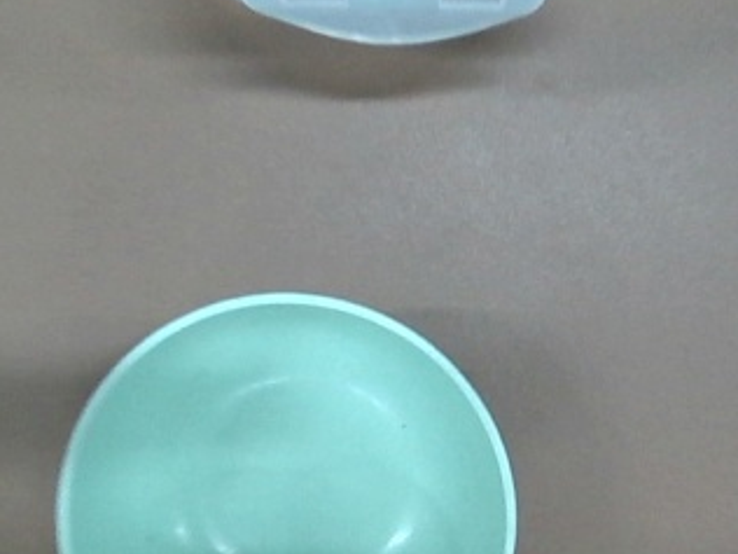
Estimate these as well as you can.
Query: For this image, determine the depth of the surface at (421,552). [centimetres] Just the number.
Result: 29.4
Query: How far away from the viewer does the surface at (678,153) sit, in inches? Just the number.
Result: 12.0
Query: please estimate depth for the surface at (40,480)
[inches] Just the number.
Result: 12.1
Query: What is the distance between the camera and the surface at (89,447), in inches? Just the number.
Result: 10.9
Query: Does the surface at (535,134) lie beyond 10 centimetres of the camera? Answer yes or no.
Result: Yes
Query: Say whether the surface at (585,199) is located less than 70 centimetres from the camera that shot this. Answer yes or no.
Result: Yes
